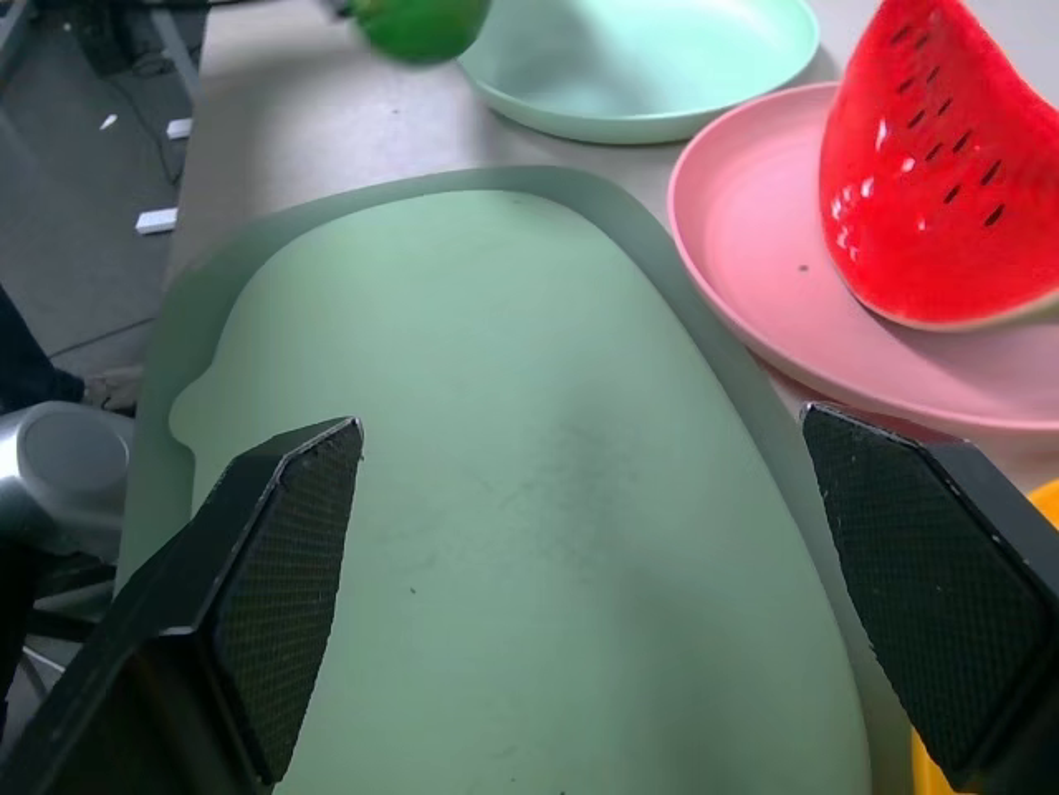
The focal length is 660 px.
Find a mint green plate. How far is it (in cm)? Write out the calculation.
Pixel: (583, 70)
Edges: (465, 72), (800, 72)
Apparent size = 800 - 465 = 335 px
Physical size ≈ 17.3 cm
Depth = focal length × physical size / apparent size = 660 × 17.3 / 335 = 34.1 cm
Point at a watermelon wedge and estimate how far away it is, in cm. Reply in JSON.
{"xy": [939, 156], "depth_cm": 20.8}
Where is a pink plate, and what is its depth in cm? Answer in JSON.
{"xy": [745, 216], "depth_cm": 27.0}
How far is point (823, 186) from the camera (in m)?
0.260
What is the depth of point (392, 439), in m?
0.218
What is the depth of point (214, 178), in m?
0.331
